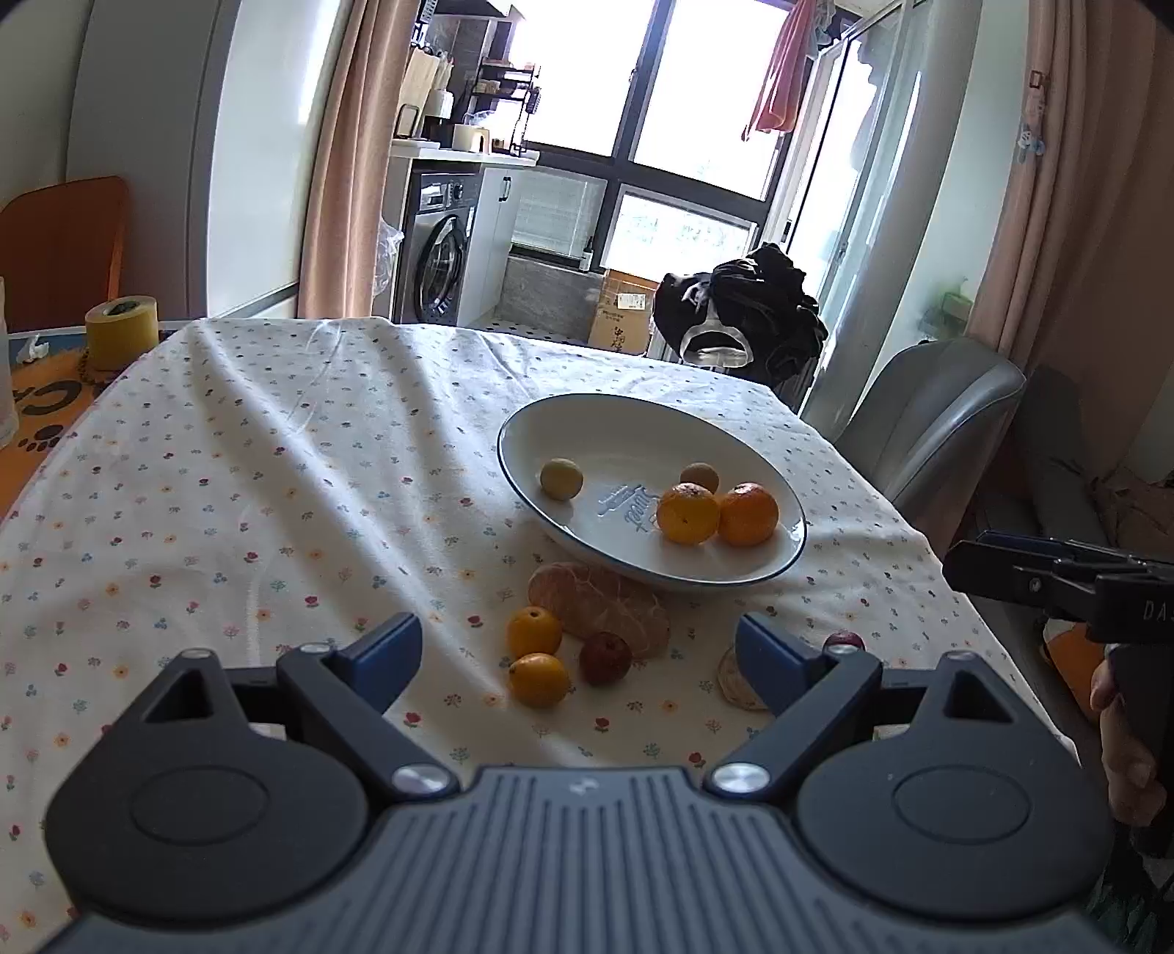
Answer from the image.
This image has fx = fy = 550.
Query: Of the plate at <629, 448> and the cloth at <266, 488>, which has the smaller depth? Return JSON.
Result: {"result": "cloth"}
Query: Depth of the orange at <687, 511> from the viewer, in millimetres? Return JSON.
Result: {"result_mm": 335}
Query: Am I right that the orange at <687, 511> is wider than 60 mm? Return JSON.
Result: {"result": false}
